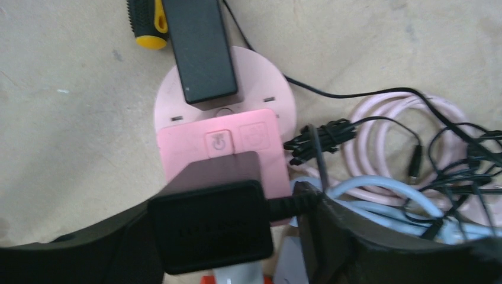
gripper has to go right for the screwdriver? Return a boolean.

false

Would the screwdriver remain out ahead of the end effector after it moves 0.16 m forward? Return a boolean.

false

